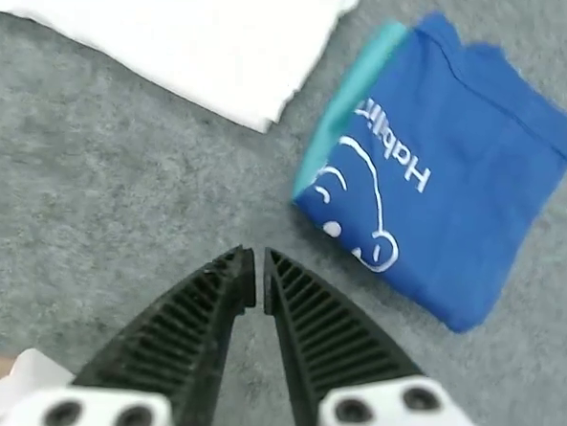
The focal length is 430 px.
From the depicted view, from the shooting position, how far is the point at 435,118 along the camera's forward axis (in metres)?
0.297

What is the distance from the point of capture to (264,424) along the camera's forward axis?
10.83 inches

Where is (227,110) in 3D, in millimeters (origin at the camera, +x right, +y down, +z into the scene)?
(-34, -61, 258)

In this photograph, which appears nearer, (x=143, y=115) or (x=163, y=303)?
(x=163, y=303)

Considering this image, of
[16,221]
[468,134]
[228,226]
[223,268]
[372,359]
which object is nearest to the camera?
[372,359]

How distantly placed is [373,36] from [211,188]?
0.152m

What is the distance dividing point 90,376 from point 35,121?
0.176m

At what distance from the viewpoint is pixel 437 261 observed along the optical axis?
0.292 metres

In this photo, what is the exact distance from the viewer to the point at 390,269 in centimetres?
27.7

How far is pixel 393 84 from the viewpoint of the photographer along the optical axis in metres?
0.283

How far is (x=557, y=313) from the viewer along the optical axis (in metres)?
0.431

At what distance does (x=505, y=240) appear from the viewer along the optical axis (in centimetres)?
31.6

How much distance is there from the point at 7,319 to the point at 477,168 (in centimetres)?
29.9

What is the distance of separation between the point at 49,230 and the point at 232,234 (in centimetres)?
9.7

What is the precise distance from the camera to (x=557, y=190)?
0.429 m

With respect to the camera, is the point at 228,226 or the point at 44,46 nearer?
the point at 44,46

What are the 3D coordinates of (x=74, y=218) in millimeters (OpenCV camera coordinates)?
(-107, 3, 224)
